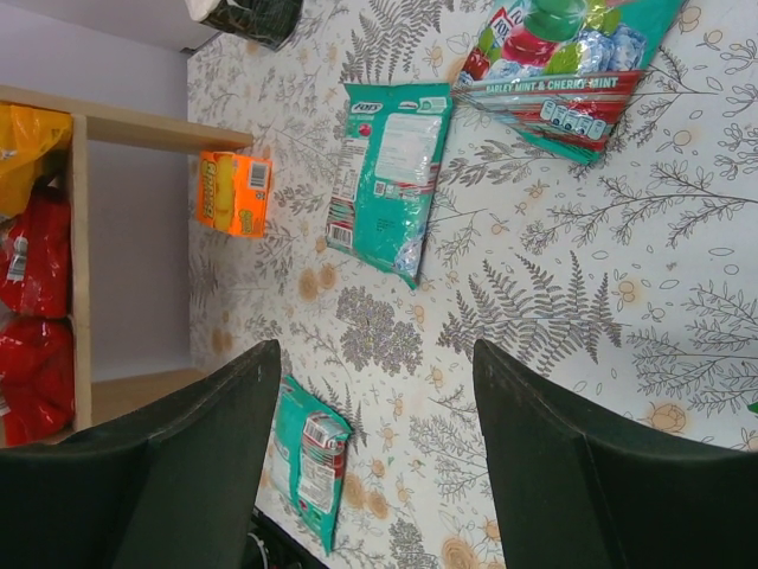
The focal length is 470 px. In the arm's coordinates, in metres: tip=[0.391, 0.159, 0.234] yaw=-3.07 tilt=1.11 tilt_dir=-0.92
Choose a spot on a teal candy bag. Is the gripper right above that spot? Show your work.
Teal candy bag: pixel (396, 129)
Spot straight below the gripper: (629, 314)
Error right in the picture ≈ -0.186 m
Error up in the picture ≈ 0.155 m
Picture right, in the arm's axes = (cos(yaw), sin(yaw)) = (cos(-3.07), sin(-3.07)) = (-0.997, -0.072)
Picture up, in the arm's axes = (-sin(yaw), cos(yaw)) = (0.072, -0.997)
Move = error right × picture right + error up × picture up = -0.186 × (-0.997, -0.072) + 0.155 × (0.072, -0.997) = (0.197, -0.141) m
Target = tip + move = (0.391, 0.159) + (0.197, -0.141) = (0.588, 0.018) m
Length of the move = √(0.197² + (-0.141)²) = 0.242 m
Lined up (within 0.02 m)? 0.242 ≥ 0.02, so no
